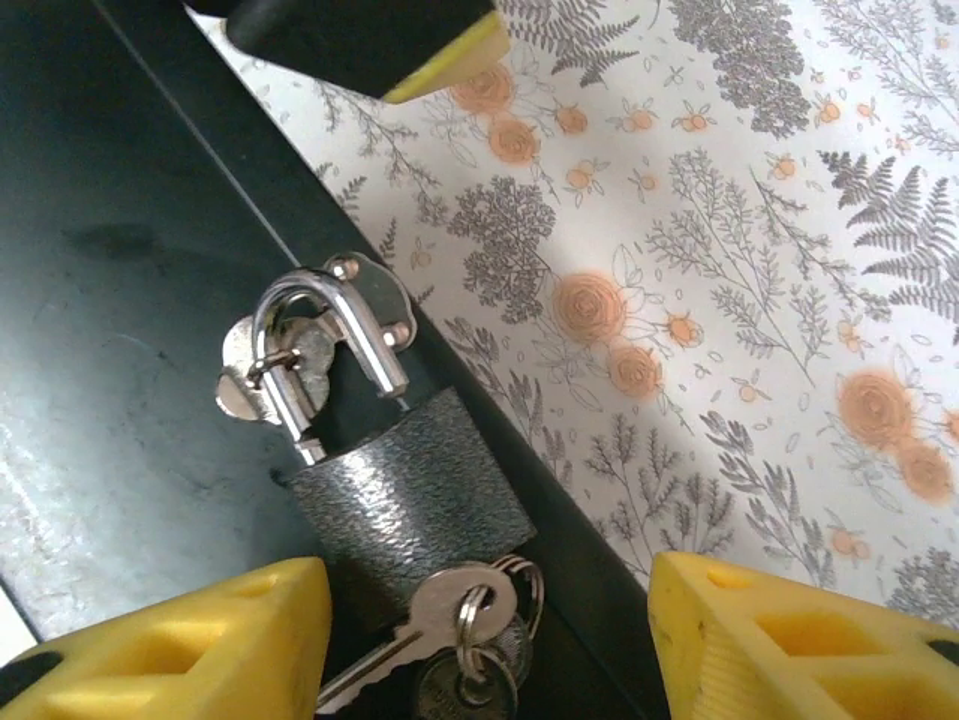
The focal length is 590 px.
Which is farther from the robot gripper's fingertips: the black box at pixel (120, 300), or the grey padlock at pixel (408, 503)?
The black box.
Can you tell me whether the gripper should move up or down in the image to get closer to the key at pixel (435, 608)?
Down.
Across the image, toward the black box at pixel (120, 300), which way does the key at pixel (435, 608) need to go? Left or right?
Left.
